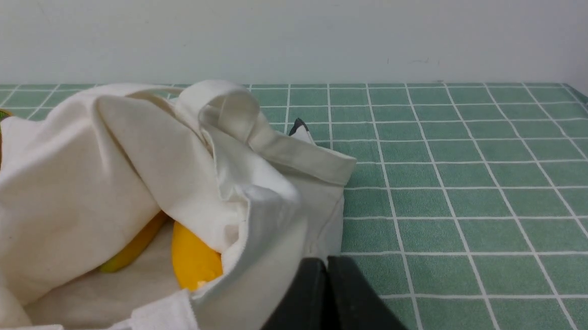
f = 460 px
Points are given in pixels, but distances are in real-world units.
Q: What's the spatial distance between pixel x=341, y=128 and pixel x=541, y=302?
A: Going straight from pixel x=341, y=128 to pixel x=541, y=302 covers 264 millimetres.
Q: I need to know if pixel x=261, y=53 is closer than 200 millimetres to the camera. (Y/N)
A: N
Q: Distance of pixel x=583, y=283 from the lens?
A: Pixel x=583, y=283 has a depth from the camera of 332 millimetres.
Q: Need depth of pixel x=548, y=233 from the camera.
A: The distance from the camera to pixel x=548, y=233 comes out to 374 millimetres.
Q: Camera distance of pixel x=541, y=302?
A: The depth of pixel x=541, y=302 is 319 millimetres.
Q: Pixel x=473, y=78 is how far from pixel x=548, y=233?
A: The actual distance between pixel x=548, y=233 and pixel x=473, y=78 is close to 286 millimetres.
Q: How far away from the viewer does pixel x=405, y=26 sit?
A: The distance from the camera to pixel x=405, y=26 comes out to 549 millimetres.
